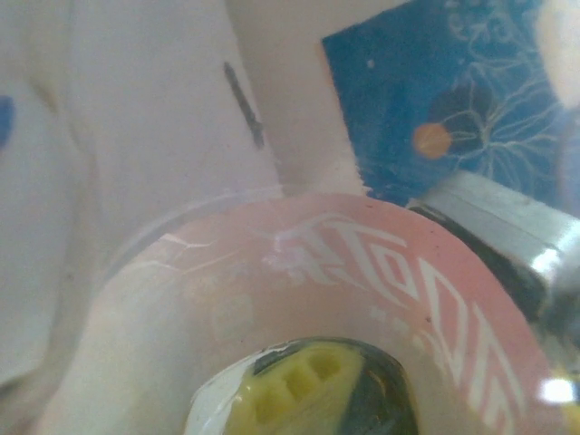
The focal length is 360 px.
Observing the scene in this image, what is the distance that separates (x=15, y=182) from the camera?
21.0cm

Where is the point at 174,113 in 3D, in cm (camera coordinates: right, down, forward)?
(-12.3, -11.0, 37.7)

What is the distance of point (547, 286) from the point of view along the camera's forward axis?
0.273 feet

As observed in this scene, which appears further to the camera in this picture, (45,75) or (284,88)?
(284,88)

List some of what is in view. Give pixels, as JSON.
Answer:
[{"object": "red-labelled bottle", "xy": [362, 273]}]

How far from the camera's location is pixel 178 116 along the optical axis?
383mm

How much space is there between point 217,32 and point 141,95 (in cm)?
25.4

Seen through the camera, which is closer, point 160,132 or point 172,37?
point 160,132

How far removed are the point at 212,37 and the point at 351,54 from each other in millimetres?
240

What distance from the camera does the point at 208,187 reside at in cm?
40.7

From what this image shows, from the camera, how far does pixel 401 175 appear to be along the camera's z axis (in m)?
0.629

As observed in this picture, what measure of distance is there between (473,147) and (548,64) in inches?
6.08

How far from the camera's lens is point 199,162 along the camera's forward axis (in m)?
0.401

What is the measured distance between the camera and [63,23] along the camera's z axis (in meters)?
0.271

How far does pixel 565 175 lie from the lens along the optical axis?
55.7 centimetres

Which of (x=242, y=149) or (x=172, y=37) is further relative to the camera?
(x=242, y=149)

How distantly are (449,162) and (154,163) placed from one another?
0.484 metres

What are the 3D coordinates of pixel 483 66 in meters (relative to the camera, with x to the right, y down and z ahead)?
(0.307, -0.239, 0.561)
